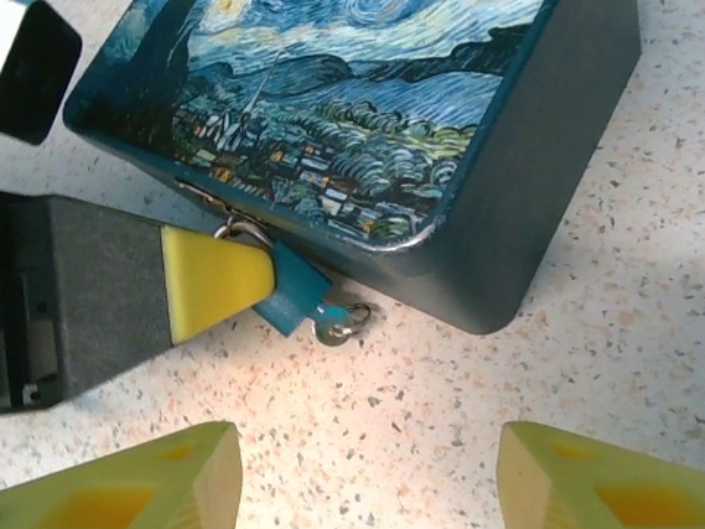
Tell me the distance between the camera and point (493, 513). Report lengths in inches. -> 6.5 inches
Say the depth of point (390, 279). Report lengths in inches. -> 6.3 inches
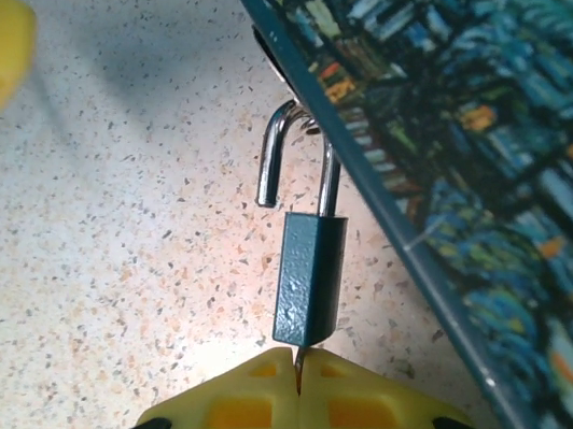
Tell me the distance between the camera and point (44, 181). Report lengths in inches. -> 8.4 inches
Say the depth of point (308, 291). Report lengths in inches. -> 3.4 inches
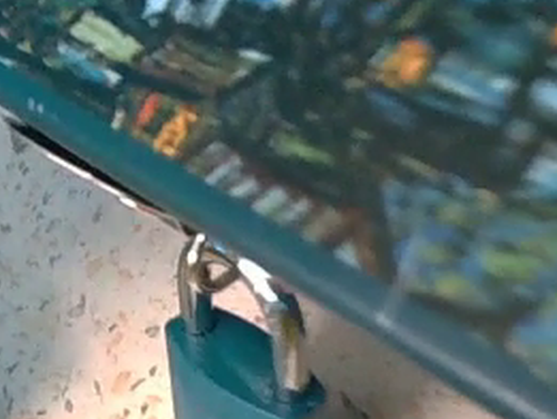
Tell me the distance between the camera and point (517, 202). Report lengths in inches. -> 1.7 inches
Say the depth of point (13, 105). Report lengths in inches. -> 2.8 inches
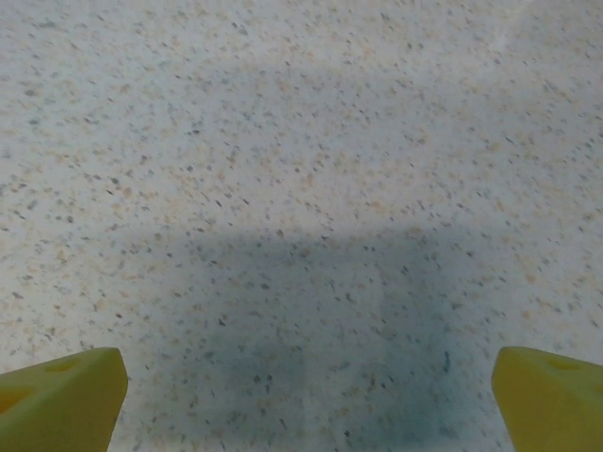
Tell me the distance between the camera and point (270, 318). Report lengths in inches. -> 5.9 inches
Say the depth of point (327, 337). Report lengths in inches. -> 5.9 inches
